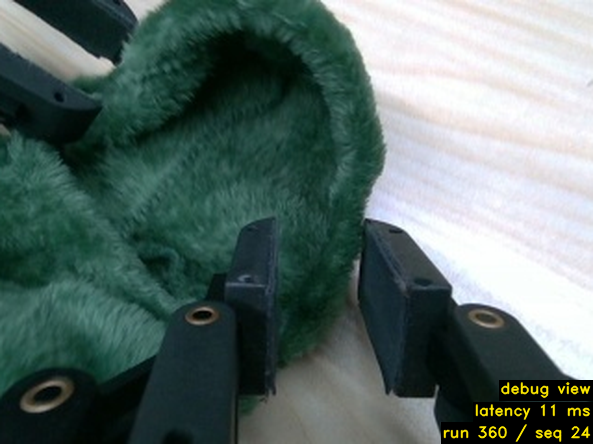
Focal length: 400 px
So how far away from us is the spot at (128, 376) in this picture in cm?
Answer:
around 6.2 cm
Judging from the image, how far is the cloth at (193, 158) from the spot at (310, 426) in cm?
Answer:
around 8.6 cm
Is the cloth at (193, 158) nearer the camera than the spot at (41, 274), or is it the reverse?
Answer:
the spot at (41, 274)
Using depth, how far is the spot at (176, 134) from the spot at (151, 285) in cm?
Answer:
around 5.4 cm
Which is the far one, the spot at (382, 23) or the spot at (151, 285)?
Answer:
the spot at (382, 23)
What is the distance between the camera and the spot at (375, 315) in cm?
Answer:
around 8.5 cm
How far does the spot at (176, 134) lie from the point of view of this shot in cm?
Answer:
around 12.8 cm
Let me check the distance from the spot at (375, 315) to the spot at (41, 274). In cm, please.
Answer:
around 8.0 cm
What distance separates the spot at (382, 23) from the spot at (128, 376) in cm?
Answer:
around 16.2 cm
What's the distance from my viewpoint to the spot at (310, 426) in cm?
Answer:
around 11.0 cm
